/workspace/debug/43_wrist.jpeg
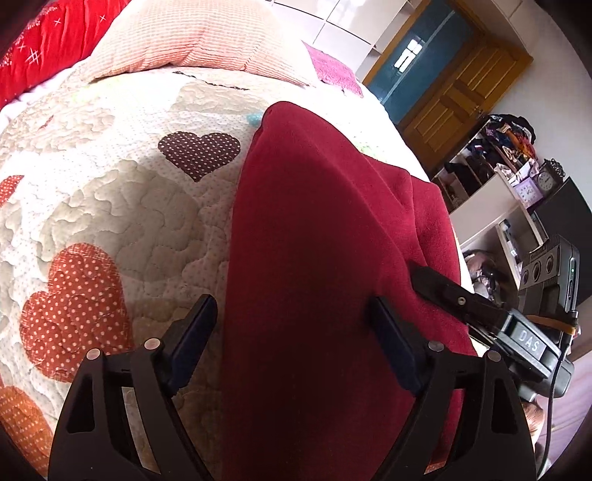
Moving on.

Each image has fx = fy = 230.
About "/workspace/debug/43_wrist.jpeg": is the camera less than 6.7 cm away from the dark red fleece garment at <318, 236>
No
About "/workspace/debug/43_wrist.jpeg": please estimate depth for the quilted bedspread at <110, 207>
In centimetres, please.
12.0 cm
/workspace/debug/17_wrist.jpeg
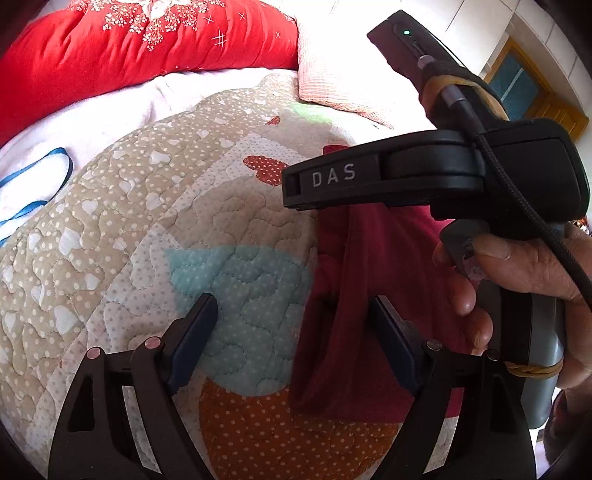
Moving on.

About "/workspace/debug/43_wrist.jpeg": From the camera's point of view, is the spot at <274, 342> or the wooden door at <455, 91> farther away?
The wooden door at <455, 91>
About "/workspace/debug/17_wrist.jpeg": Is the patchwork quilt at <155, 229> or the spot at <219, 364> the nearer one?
The spot at <219, 364>
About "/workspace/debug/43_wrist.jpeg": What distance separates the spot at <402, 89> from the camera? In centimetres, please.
220.9 cm
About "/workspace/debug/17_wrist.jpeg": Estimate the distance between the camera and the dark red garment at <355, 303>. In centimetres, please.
11.2 cm
